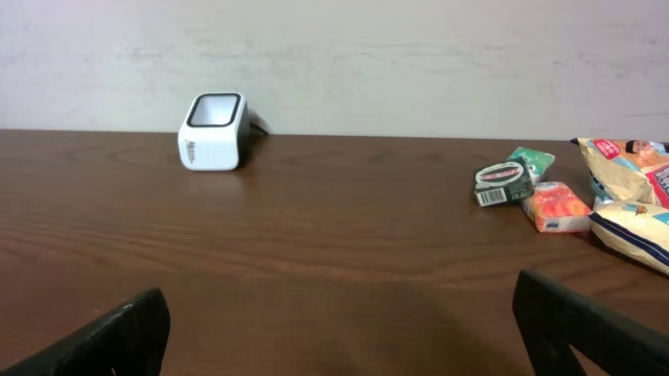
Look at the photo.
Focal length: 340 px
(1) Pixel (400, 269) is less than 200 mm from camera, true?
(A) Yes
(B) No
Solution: (B)
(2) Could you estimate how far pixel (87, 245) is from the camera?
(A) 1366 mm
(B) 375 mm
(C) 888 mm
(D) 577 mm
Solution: (B)
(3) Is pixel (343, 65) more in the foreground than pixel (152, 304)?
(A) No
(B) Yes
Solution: (A)
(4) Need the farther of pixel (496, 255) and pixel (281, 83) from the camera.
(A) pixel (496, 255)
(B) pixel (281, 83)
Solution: (B)
